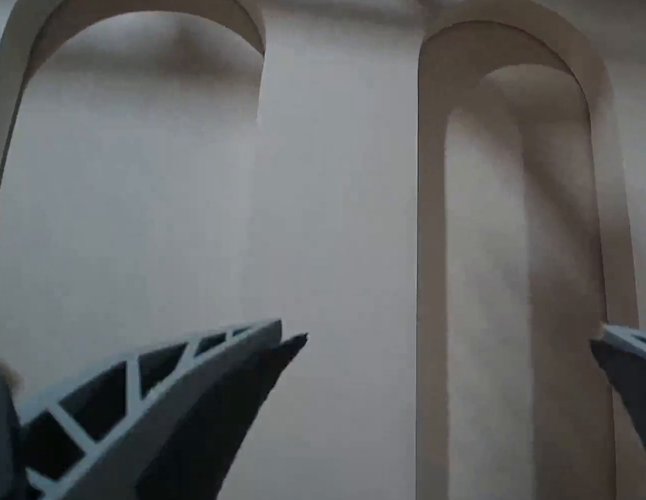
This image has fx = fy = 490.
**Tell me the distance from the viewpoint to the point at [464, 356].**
161.3 cm

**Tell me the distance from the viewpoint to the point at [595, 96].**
173.5 cm

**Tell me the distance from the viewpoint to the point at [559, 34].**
172.9 cm

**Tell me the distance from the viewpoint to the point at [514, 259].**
168.1 cm

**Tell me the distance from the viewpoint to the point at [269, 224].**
143.4 cm

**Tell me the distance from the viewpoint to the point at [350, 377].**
139.0 cm

